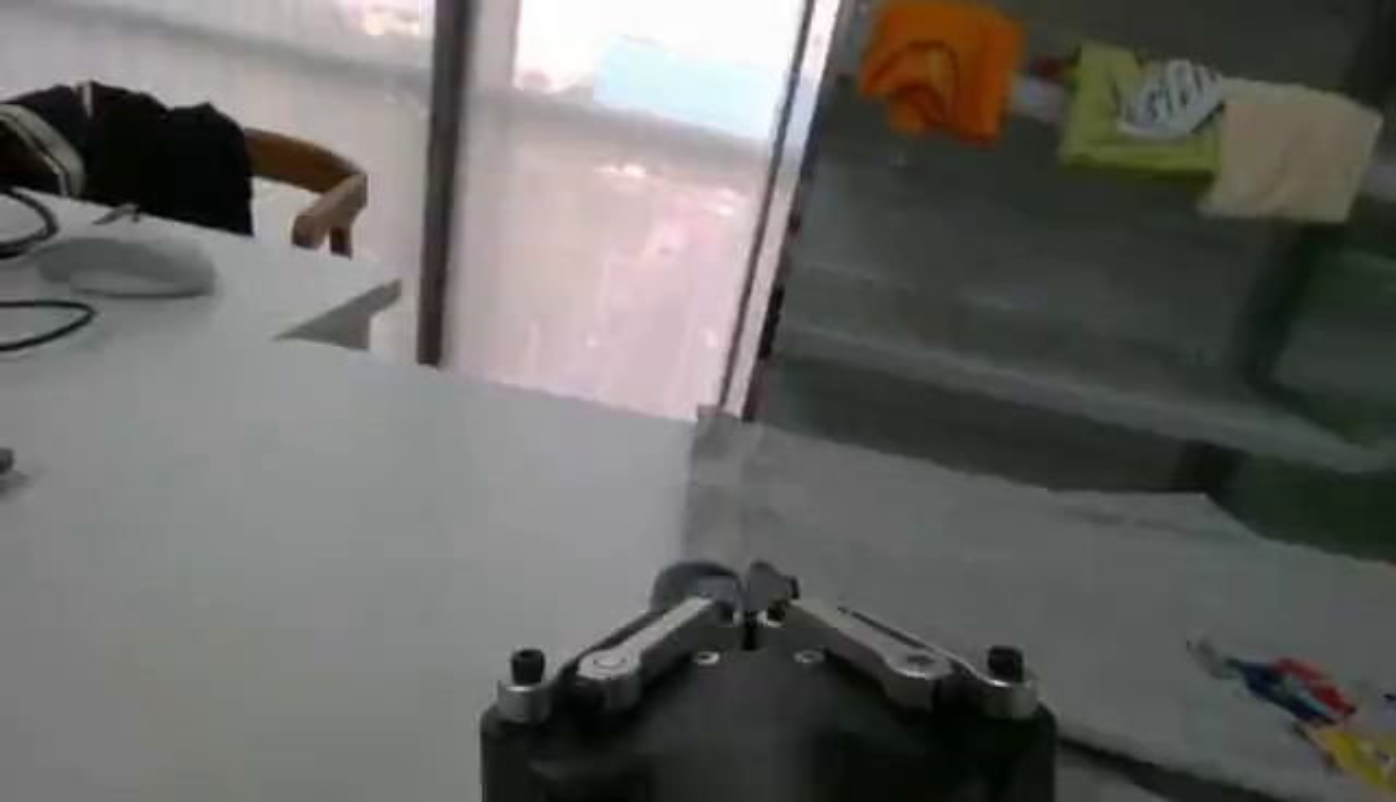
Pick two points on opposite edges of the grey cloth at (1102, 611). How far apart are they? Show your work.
Real size ≈ 33.8 cm
Edges: (690, 502), (1347, 677)
Size in the image = √((1347 - 690)² + (677 - 502)²) = 680 px
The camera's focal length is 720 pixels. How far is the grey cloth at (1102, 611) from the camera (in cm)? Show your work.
Distance from the camera = focal length · real size / size in the image = 720 · 33.8 / 680 = 35.8 cm
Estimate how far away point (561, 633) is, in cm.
27.2
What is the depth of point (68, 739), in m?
0.196
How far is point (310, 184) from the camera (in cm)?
141.6
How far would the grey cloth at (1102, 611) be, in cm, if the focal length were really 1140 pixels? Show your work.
Distance from the camera = focal length · real size / size in the image = 1140 · 33.8 / 680 = 56.7 cm
